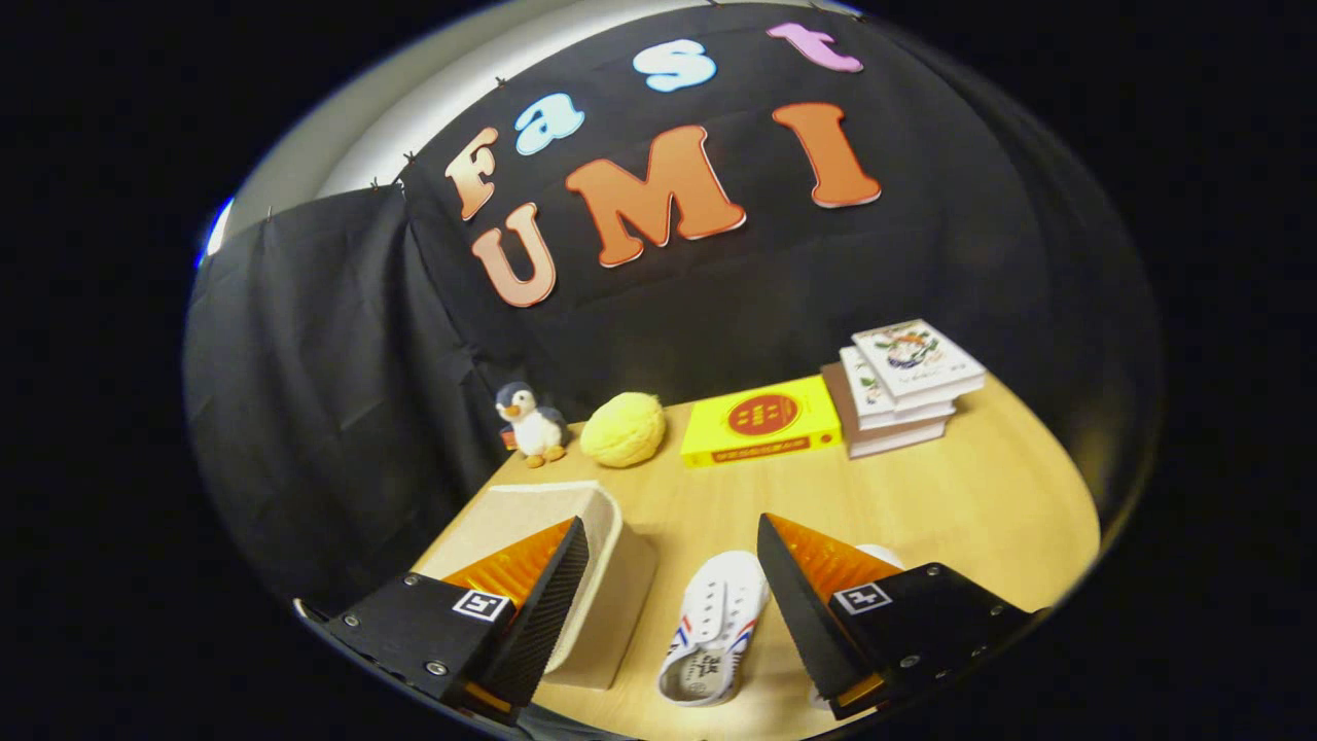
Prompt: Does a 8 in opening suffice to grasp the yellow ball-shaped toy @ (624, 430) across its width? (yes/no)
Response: Yes.

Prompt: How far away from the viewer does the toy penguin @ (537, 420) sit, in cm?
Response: Looks like 73.3 cm.

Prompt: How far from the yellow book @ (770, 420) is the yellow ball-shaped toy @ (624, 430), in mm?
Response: Looks like 253 mm.

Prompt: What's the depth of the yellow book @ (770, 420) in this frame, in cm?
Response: About 52.3 cm from the camera.

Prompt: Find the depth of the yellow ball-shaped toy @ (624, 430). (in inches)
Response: It's about 23.2 in away.

